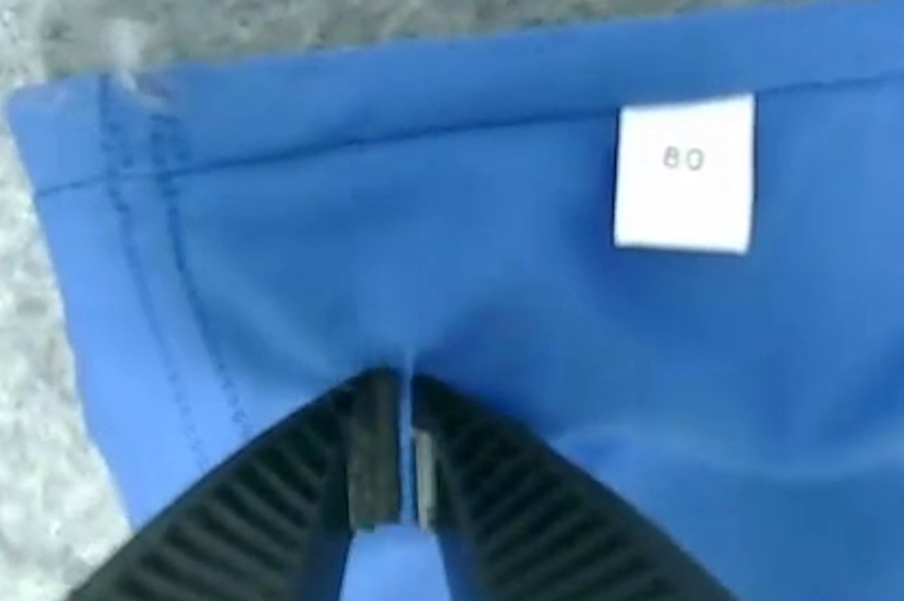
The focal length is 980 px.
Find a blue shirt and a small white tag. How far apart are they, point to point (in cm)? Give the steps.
Blue shirt: pixel (852, 369), depth ≈ 11.8 cm
Small white tag: pixel (682, 173), depth ≈ 10.9 cm
Gap in the image plane ≈ 3.2 cm
Depth gap = 11.8 - 10.9 = 0.9 cm
Straight-line distance = sqrt(gap in the image plane^2 + depth gap^2) = sqrt(3.2^2 + 0.9^2) = 3.3 cm
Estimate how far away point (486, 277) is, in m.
0.12
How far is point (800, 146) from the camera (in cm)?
11.0
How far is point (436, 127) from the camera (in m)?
0.11
